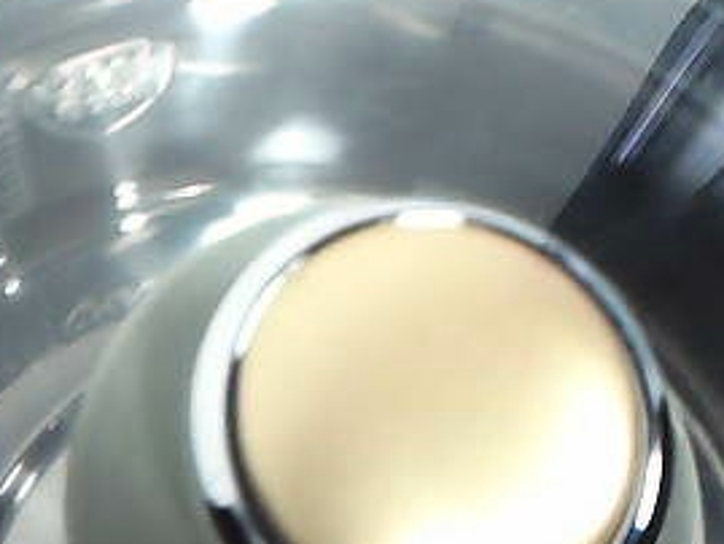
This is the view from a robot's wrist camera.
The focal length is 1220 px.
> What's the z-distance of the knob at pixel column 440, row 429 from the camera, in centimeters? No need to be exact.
12
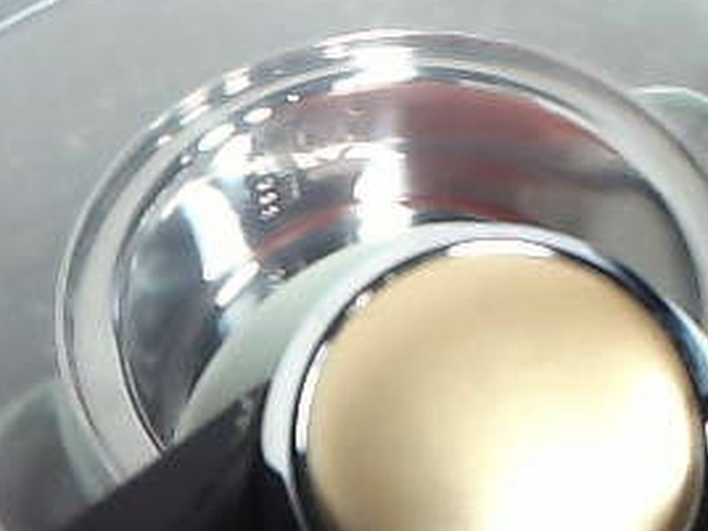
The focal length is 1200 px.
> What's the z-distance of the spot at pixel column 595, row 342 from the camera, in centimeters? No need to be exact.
11
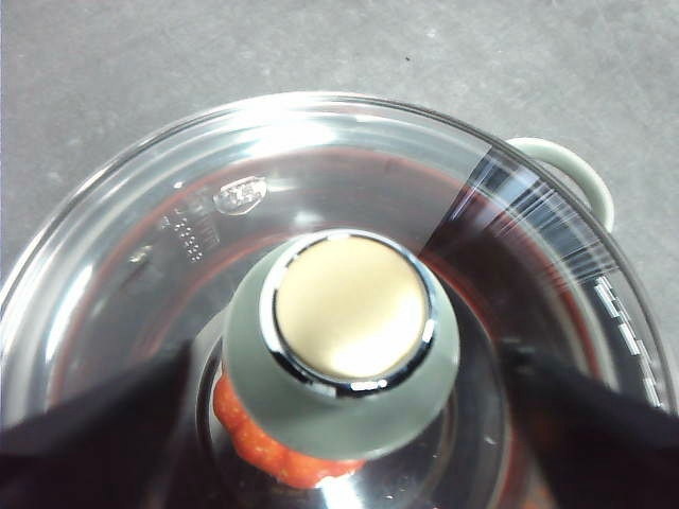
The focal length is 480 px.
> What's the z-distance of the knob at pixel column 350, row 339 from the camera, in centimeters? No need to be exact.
12
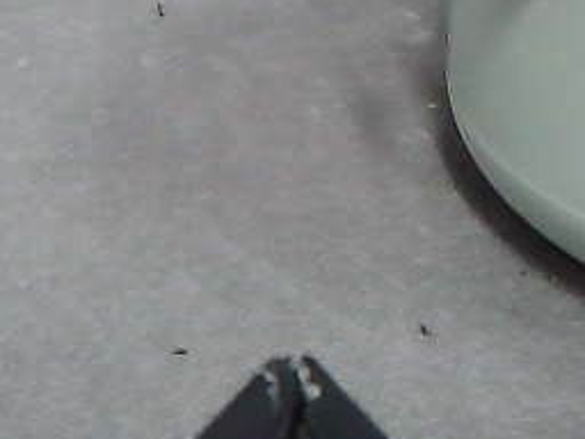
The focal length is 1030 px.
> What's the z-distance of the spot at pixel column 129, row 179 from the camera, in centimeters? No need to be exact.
39
